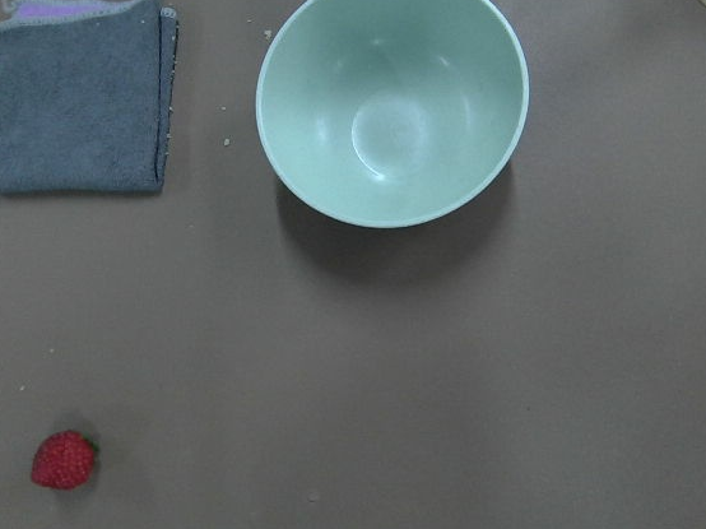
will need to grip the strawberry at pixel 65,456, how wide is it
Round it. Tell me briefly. That'd be about 3 cm.
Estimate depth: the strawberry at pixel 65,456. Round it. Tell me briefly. It's roughly 32 cm from the lens.
